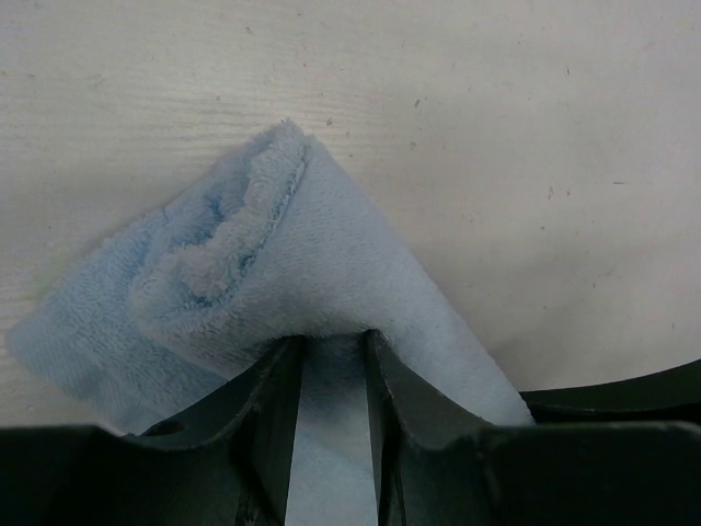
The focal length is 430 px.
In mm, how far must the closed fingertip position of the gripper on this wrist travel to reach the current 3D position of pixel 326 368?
13

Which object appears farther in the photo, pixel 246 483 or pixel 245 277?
pixel 245 277

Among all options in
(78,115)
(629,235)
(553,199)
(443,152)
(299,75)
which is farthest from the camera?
(629,235)

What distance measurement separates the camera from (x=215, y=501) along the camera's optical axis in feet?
0.181

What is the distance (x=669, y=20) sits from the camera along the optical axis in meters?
0.262

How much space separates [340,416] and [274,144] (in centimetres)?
10.1

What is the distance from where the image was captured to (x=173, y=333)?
13.5 centimetres

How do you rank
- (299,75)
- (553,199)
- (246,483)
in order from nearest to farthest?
1. (246,483)
2. (299,75)
3. (553,199)

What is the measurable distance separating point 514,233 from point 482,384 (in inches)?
3.78

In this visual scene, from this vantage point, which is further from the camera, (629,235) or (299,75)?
(629,235)

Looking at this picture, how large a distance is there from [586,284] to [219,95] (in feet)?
0.783

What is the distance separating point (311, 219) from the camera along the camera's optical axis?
0.461 feet

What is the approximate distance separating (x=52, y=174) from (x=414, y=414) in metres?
0.135

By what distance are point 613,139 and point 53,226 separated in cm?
28.9

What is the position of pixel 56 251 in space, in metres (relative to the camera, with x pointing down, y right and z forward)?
(-0.005, -0.099, 0.139)

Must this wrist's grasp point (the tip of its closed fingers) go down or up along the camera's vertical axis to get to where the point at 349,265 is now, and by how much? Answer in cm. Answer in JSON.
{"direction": "up", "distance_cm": 2.5}

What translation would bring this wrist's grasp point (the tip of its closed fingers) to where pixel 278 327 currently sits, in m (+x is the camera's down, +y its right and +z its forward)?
(-0.005, -0.018, -0.008)

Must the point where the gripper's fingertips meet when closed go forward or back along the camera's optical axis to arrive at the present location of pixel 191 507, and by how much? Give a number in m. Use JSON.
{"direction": "back", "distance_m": 0.095}

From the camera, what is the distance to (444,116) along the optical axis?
7.83 inches

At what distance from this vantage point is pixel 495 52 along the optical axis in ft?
0.676

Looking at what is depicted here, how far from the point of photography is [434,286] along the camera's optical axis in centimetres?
16.6

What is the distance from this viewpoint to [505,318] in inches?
9.48

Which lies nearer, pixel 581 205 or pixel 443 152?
pixel 443 152

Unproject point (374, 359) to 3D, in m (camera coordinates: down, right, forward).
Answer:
(0.026, 0.004, 0.117)

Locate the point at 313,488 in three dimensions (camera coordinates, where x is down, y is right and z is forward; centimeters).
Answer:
(9.1, -1.8, 17.4)

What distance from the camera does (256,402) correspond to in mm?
85

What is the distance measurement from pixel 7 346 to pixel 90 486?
12.5cm
